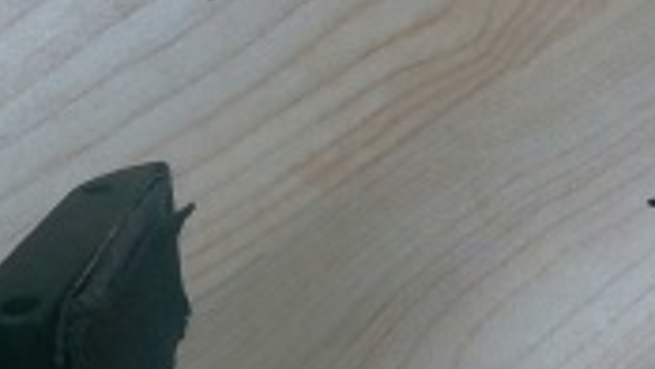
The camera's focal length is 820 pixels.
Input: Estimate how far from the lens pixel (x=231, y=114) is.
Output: 174 millimetres
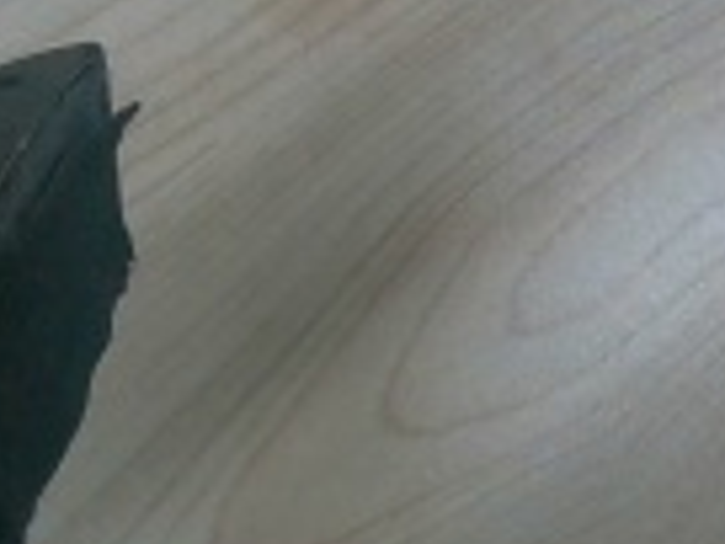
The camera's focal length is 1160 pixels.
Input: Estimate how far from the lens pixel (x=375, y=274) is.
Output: 161 millimetres
